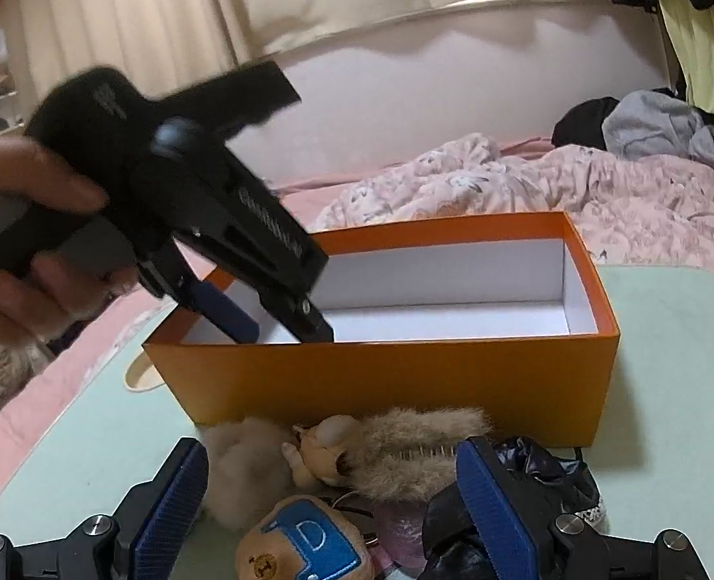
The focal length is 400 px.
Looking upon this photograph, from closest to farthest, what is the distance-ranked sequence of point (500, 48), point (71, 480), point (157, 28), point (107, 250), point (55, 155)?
point (55, 155), point (107, 250), point (71, 480), point (500, 48), point (157, 28)

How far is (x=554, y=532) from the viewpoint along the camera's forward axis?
2.57 inches

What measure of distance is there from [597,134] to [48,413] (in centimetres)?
160.4

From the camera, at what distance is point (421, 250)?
277 millimetres

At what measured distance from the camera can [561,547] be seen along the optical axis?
6.1 centimetres

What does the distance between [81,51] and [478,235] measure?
2.15 meters

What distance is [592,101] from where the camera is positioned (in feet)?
3.36

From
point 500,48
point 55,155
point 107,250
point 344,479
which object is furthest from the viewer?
point 500,48

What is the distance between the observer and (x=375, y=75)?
4.233 feet

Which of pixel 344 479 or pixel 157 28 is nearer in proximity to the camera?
pixel 344 479

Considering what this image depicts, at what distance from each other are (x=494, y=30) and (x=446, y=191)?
0.90 metres

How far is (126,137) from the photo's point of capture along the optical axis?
107 mm

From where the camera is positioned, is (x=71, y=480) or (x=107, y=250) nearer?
(x=107, y=250)

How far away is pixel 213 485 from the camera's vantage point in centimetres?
15.9

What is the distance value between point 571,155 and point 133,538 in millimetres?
1147

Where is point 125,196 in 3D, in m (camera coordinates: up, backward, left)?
(0.034, -0.118, 0.078)

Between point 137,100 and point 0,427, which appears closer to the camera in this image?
point 137,100

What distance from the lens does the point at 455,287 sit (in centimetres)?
28.3

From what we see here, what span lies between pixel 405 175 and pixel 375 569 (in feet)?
3.65

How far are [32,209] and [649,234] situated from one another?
80.1cm

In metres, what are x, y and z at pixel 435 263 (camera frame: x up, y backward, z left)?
(0.019, -0.279, -0.055)

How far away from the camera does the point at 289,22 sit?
49.05 inches

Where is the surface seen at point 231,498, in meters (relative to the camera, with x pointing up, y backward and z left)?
(-0.091, -0.153, 0.055)
